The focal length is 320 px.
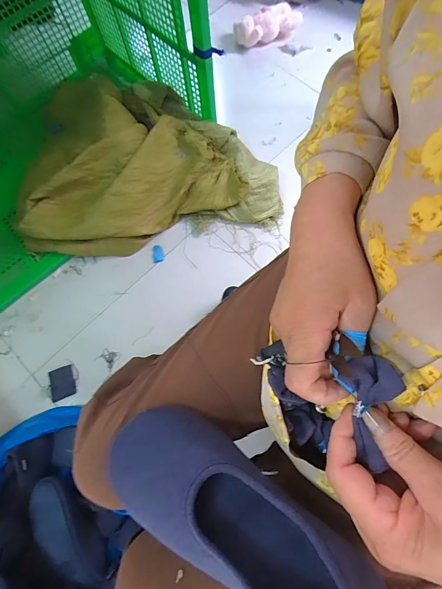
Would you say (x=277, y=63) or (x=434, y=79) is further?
(x=277, y=63)

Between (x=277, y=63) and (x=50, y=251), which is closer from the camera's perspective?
(x=50, y=251)

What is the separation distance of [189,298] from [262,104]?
764 millimetres

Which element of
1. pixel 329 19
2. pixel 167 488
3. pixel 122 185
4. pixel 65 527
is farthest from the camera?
pixel 329 19

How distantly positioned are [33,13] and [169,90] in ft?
1.458

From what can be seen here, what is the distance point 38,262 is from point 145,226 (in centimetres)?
32.8

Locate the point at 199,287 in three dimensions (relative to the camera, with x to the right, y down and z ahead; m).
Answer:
(-0.057, -0.018, 0.880)

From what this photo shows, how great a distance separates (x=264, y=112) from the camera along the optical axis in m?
1.128

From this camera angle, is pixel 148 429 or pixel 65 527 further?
pixel 65 527

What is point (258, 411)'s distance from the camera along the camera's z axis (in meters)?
0.342

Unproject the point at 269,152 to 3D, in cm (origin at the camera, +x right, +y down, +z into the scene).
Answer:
(16.1, -46.9, 107.2)

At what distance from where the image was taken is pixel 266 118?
111.0 centimetres

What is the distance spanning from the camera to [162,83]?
1014mm

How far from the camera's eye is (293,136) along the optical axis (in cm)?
105.3

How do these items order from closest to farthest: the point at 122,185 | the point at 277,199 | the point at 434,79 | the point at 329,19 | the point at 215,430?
the point at 434,79
the point at 215,430
the point at 122,185
the point at 277,199
the point at 329,19

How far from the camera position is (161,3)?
0.759 meters

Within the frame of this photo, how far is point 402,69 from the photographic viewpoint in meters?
0.184

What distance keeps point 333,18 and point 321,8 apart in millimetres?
70

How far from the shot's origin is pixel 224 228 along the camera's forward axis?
0.939 metres

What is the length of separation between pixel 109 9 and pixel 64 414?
111.4 cm

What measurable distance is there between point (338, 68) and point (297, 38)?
108.6 centimetres

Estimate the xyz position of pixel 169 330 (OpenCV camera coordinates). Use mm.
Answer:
(-136, 95, 854)

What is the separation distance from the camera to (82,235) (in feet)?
2.839
